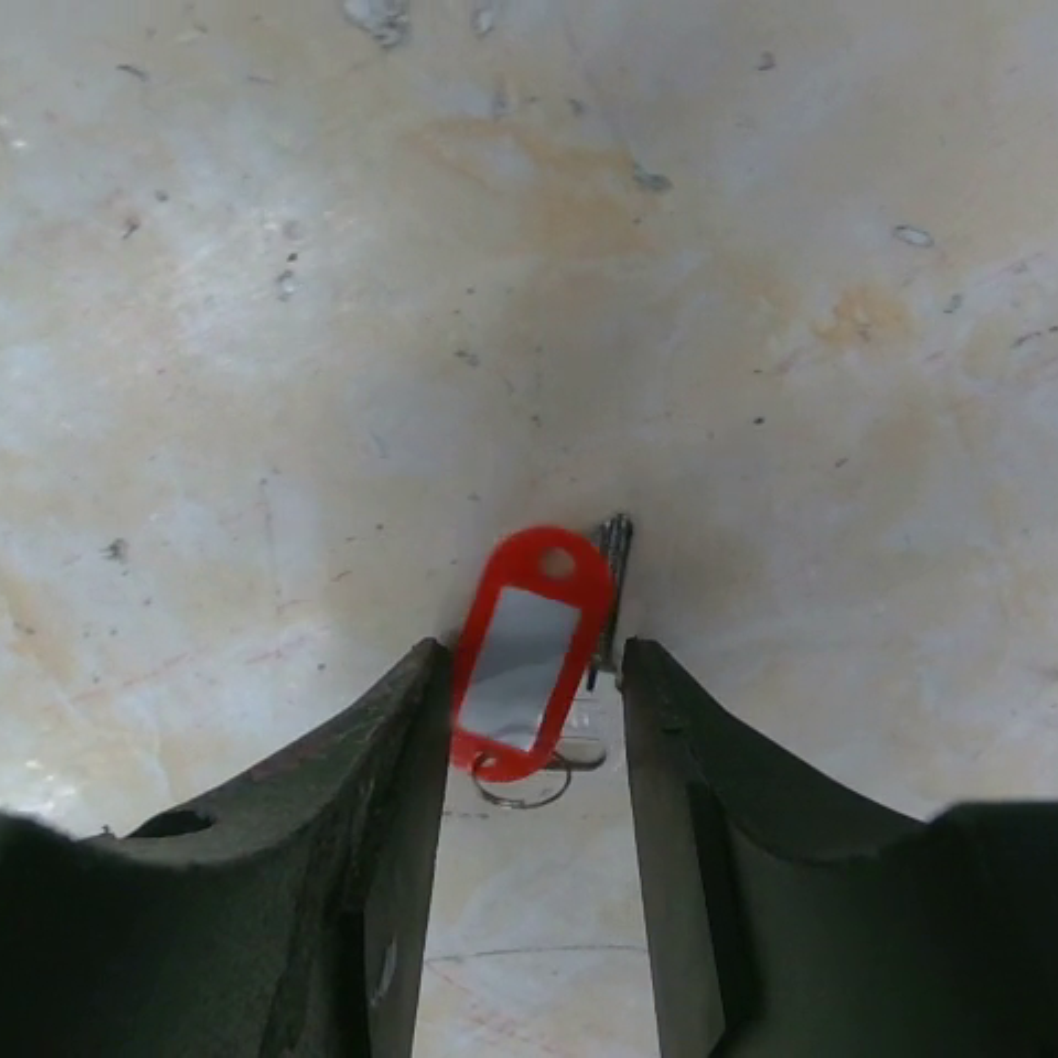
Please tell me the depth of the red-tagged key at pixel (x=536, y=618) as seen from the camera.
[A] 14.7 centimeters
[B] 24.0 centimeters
A
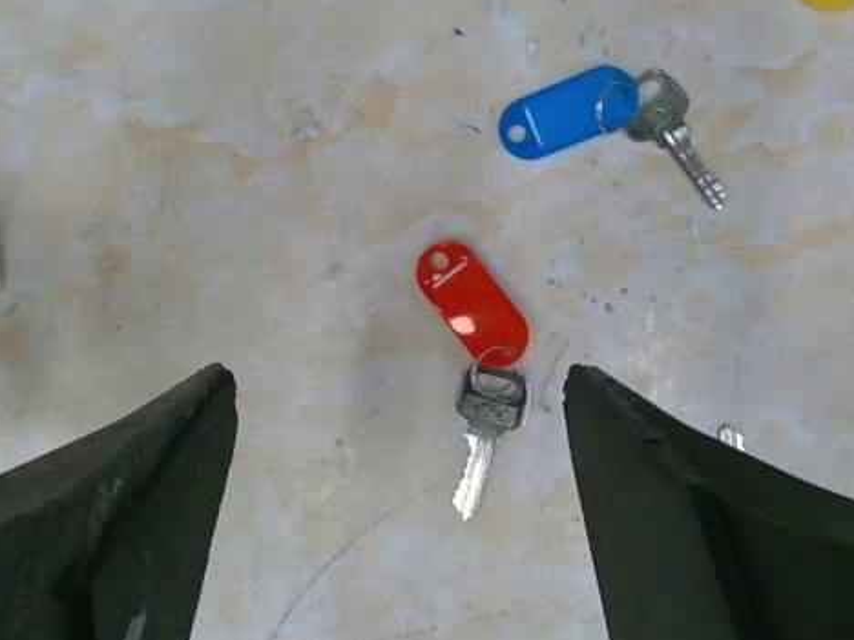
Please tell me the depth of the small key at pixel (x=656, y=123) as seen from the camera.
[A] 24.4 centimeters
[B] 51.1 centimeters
A
